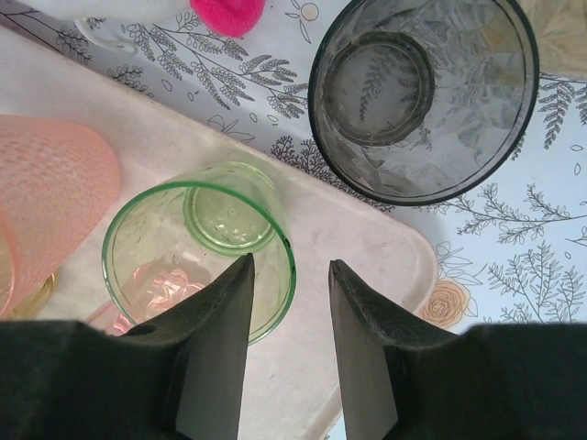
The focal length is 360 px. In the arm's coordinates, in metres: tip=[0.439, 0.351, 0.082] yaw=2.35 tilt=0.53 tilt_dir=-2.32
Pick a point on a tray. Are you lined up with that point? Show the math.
Tray: pixel (290, 394)
Where the gripper would land: (295, 215)
Gap right in the picture: about -0.003 m
Gap up in the picture: about -0.137 m
Picture right, in the arm's axes = (cos(yaw), sin(yaw)) = (cos(2.35), sin(2.35)) = (-0.703, 0.711)
Picture up, in the arm's axes = (-sin(yaw), cos(yaw)) = (-0.711, -0.703)
Move = gap right * picture right + gap up * picture up = -0.003 * (-0.703, 0.711) + (-0.137) * (-0.711, -0.703) = (0.100, 0.094) m
New position = tip + move = (0.439, 0.351) + (0.100, 0.094) = (0.539, 0.445) m
Distance to move = sqrt(0.100^2 + 0.094^2) = 0.137 m
Lined up (within 0.02 m)? 0.137 >= 0.02, so no
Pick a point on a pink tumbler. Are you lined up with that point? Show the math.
Pink tumbler: pixel (60, 173)
Where the gripper would land: (295, 215)
Gap right in the picture: about -0.091 m
Gap up in the picture: about 0.038 m
Picture right, in the arm's axes = (cos(yaw), sin(yaw)) = (cos(2.35), sin(2.35)) = (-0.703, 0.711)
Picture up, in the arm's axes = (-sin(yaw), cos(yaw)) = (-0.711, -0.703)
Move = gap right * picture right + gap up * picture up = -0.091 * (-0.703, 0.711) + 0.038 * (-0.711, -0.703) = (0.037, -0.091) m
New position = tip + move = (0.439, 0.351) + (0.037, -0.091) = (0.476, 0.260) m
Distance to move = sqrt(0.037^2 + (-0.091)^2) = 0.098 m
Lined up (within 0.02 m)? 0.098 >= 0.02, so no
